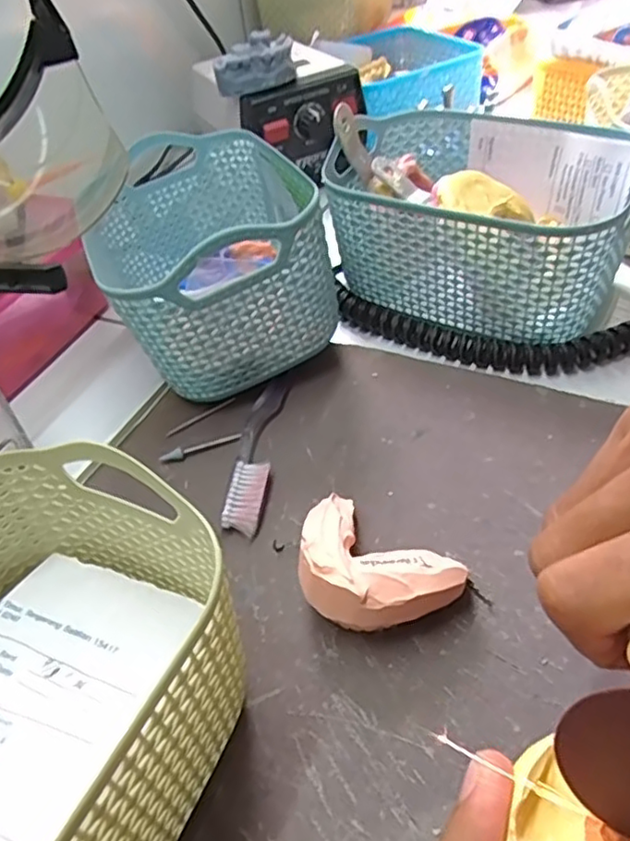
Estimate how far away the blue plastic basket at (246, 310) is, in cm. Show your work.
Edges: (210, 133), (210, 402)
Actual size: about 15.7 cm
Size in the image = 402 - 133 = 269 px
Focal length: about 630 px
Distance = focal length * actual size / size in the image = 630 * 15.7 / 269 = 36.8 cm
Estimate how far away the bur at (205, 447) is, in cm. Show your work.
Edges: (159, 461), (239, 433)
Actual size: about 4.4 cm
Size in the image = sqrt((239 - 159)^2 + (461 - 433)^2) = 85 px
Distance = focal length * actual size / size in the image = 630 * 4.4 / 85 = 32.6 cm
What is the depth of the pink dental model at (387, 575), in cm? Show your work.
Edges: (305, 517), (454, 602)
Actual size: about 6.7 cm
Size in the image = sqrt((454 - 305)^2 + (602 - 517)^2) = 172 px
Distance = focal length * actual size / size in the image = 630 * 6.7 / 172 = 24.5 cm
